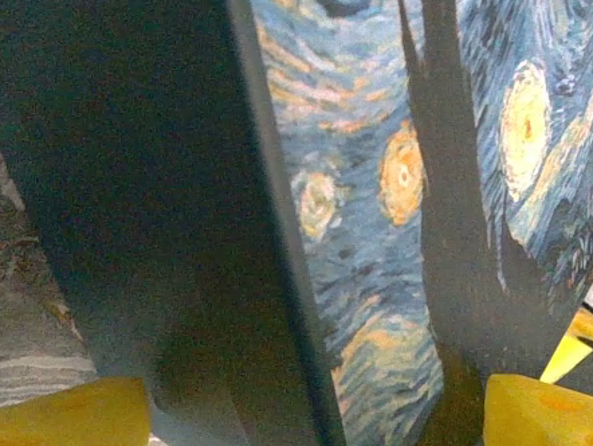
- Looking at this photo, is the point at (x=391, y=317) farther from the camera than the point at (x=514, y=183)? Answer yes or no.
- No
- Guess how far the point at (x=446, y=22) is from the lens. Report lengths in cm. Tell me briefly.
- That's 6 cm.
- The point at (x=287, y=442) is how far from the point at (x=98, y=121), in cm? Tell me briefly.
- ~5 cm
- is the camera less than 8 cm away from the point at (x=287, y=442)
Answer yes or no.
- Yes
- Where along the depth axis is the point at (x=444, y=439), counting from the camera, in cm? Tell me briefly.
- Roughly 8 cm from the viewpoint.
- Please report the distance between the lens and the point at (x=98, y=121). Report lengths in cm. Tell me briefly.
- Looks like 6 cm.
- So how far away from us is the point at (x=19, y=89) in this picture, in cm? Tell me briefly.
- Around 8 cm.
